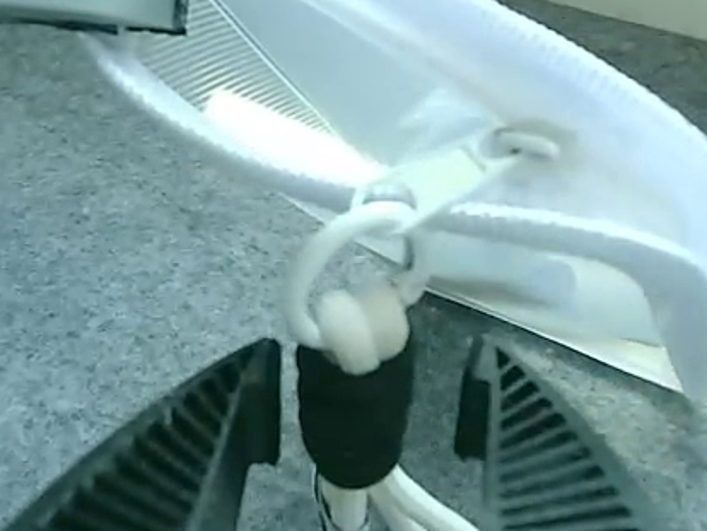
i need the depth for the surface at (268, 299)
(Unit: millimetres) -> 324
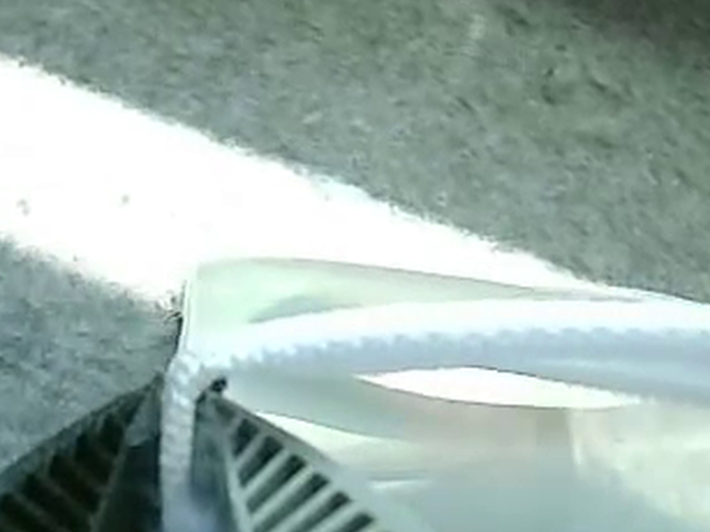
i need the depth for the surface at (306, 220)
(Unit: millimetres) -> 324
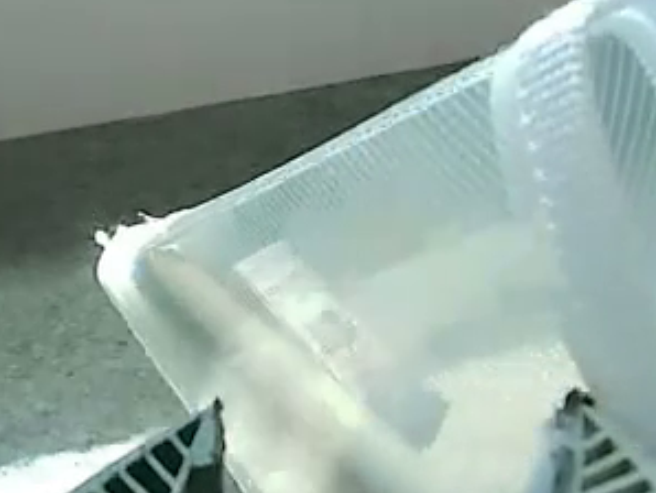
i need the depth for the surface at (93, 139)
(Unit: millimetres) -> 505
